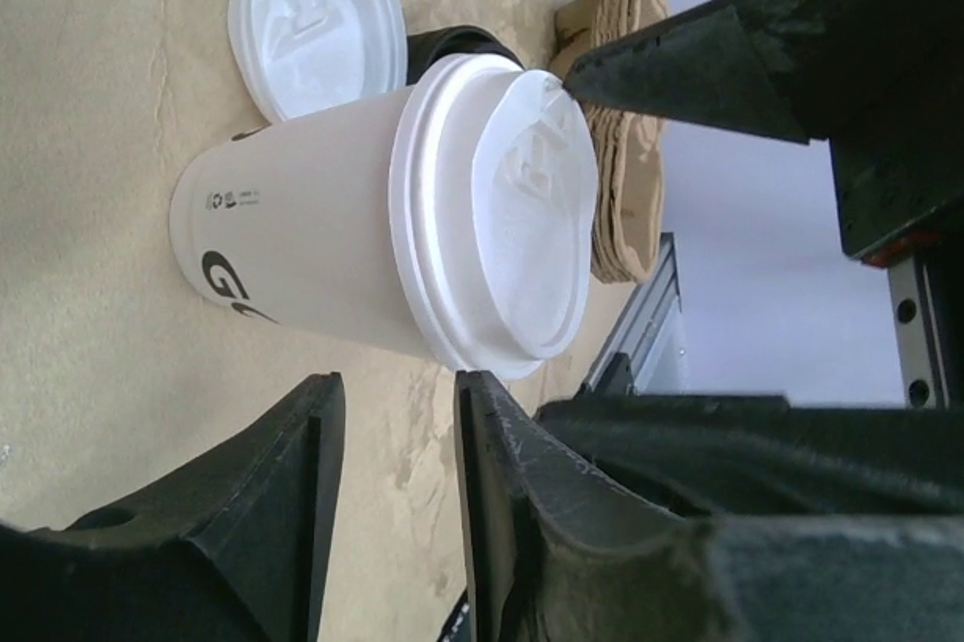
### Moving forward 20 inches, would the gripper's fingertips stop short of the white lid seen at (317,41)? True or false?
False.

### Looking at this image, would you say the white-lidded paper cup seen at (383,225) sits within 3.7 inches of the gripper's fingertips in a direct line? True or false?
True.

### On which side of the white lid do the gripper's jaws appear in the photo, left or right?
Right.

### In the image, should the white lid move up or down to reach the white-lidded paper cup?
Down.

